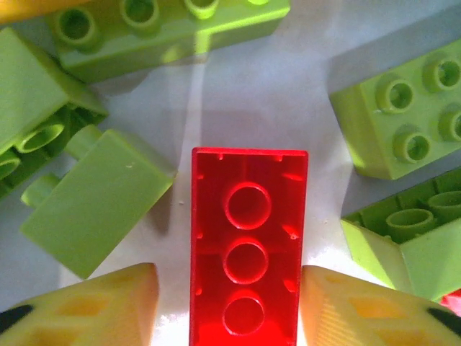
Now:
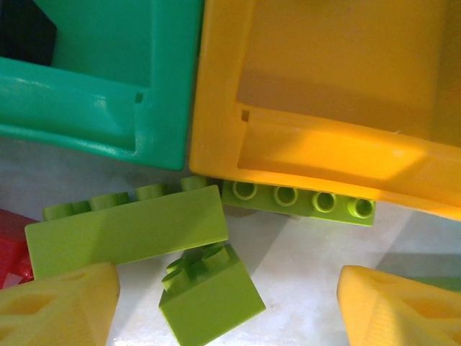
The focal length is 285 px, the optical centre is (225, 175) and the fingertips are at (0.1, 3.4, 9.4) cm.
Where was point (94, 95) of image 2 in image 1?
out of view
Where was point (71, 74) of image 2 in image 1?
out of view
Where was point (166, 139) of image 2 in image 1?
out of view
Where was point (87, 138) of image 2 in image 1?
out of view
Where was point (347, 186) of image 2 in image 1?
out of view
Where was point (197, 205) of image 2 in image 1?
out of view
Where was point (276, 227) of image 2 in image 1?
[180, 84]
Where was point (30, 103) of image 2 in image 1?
out of view
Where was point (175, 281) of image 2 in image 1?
[33, 192]
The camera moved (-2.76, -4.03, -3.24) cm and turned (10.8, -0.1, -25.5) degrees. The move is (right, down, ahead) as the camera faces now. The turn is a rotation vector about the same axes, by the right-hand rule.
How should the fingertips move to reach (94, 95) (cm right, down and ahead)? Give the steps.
In image 1: out of view, so can't triangulate
Depth: about 8.2 cm
Right of the camera = (x - centre x) * depth / focal length = (94 - 225) * 8.2 / 285 = -3.8 cm
Down from the camera = (y - centre y) * depth / focal length = (95 - 175) * 8.2 / 285 = -2.3 cm
From the fingertips = (right, down, depth) - fingertips = (-3.8, -2.3, 8.2) - (0.1, 3.4, 9.4) = (-3.9, -5.7, -1.2) cm
Between the fingers? no
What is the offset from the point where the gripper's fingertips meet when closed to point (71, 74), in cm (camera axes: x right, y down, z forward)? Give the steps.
In image 1: out of view, so can't triangulate
Depth: about 8.1 cm
Right of the camera = (x - centre x) * depth / focal length = (71 - 225) * 8.1 / 285 = -4.4 cm
Down from the camera = (y - centre y) * depth / focal length = (74 - 175) * 8.1 / 285 = -2.9 cm
From the fingertips = (right, down, depth) - fingertips = (-4.4, -2.9, 8.1) - (0.1, 3.4, 9.4) = (-4.5, -6.3, -1.3) cm
Between the fingers? no
